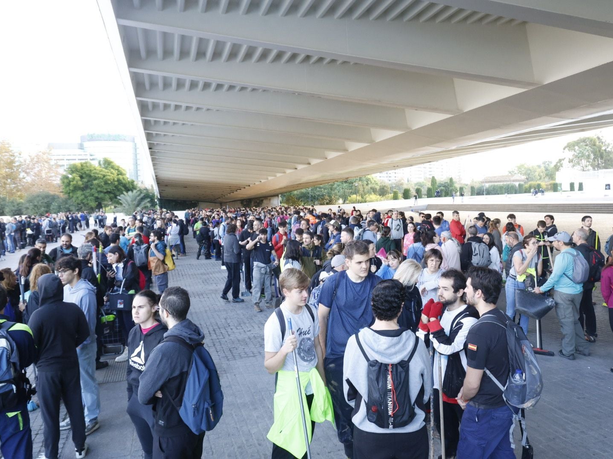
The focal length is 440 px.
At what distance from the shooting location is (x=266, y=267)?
9515 millimetres

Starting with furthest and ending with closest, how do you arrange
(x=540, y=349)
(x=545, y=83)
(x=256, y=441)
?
(x=545, y=83) → (x=540, y=349) → (x=256, y=441)

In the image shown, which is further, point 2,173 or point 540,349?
point 2,173

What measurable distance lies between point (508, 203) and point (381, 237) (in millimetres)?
35291

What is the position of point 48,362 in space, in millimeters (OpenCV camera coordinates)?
(-2279, 1178, 3835)

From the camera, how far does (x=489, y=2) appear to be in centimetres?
591

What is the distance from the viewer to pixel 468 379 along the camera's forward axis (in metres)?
3.06

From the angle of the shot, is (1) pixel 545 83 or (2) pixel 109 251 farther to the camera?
(1) pixel 545 83

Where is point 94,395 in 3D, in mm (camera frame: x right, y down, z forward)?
(-2261, 1771, 4638)

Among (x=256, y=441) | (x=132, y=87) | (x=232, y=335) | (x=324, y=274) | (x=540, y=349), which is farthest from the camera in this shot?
(x=132, y=87)

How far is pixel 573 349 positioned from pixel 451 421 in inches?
143

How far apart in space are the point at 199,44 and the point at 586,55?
323 inches

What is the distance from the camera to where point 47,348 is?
3.81 metres

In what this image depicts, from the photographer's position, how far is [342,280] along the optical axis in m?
3.86

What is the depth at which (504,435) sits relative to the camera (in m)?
3.11

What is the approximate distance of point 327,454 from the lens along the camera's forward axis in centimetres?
412

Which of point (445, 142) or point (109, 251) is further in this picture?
point (445, 142)

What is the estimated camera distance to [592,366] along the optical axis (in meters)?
6.10

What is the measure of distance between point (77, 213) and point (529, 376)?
208ft

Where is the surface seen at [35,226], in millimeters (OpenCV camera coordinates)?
(-17846, -207, 28545)

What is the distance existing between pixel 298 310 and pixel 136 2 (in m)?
6.67

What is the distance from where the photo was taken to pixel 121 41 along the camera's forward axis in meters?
8.42

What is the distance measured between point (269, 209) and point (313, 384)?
96.5 feet
